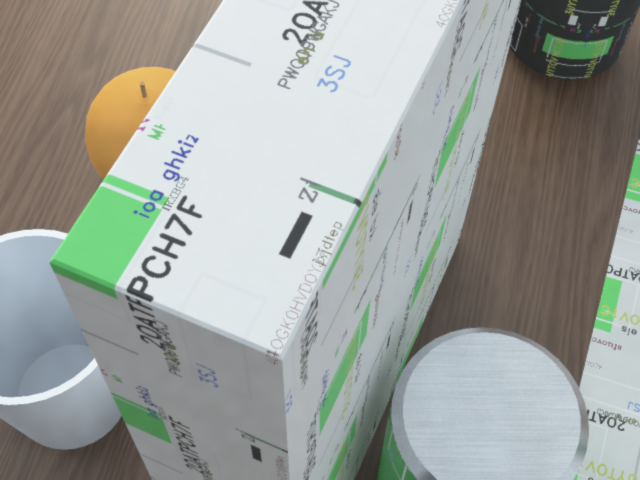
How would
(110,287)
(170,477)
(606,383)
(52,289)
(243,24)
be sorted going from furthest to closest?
(606,383) → (52,289) → (170,477) → (243,24) → (110,287)

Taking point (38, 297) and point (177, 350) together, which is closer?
point (177, 350)

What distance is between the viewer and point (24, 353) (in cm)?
48.4

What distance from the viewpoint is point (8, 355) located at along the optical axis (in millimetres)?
473

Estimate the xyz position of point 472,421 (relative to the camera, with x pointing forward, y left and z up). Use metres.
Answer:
(0.370, -0.056, -0.067)

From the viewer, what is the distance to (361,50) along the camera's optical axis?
0.780 feet

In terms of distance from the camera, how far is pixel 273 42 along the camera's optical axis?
23.9cm

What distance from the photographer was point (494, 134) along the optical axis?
1.871 ft

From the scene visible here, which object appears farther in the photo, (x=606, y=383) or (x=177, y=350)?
(x=606, y=383)

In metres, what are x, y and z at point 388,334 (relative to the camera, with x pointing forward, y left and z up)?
(0.372, -0.025, -0.035)

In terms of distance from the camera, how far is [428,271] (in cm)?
43.2

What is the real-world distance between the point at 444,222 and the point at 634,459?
159 millimetres

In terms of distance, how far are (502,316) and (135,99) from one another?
21.6 cm

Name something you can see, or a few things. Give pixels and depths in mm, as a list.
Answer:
- cup (46, 351): 496 mm

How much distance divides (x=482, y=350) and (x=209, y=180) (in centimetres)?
19.5

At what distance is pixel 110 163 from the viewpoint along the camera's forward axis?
503 mm

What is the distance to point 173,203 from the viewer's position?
21.6 centimetres

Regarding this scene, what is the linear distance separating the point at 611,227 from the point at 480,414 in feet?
0.682
